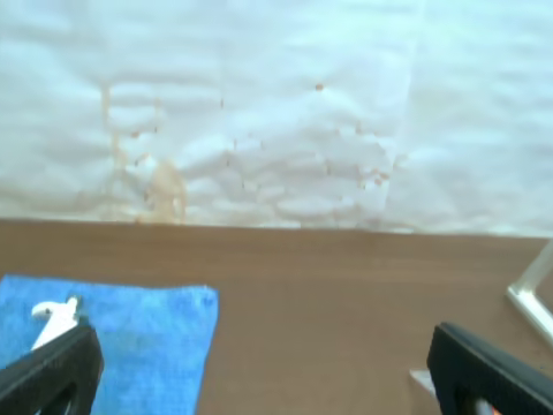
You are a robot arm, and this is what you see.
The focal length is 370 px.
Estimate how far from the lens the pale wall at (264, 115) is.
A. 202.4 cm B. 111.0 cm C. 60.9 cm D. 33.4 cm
C
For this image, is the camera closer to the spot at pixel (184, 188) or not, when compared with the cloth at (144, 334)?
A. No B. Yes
A
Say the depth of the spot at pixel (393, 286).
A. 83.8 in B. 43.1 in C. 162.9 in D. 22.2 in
D
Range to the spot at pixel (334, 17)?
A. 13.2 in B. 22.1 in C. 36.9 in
B
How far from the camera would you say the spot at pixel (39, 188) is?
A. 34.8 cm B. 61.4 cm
B
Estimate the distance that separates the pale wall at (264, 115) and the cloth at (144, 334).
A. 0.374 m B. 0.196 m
A
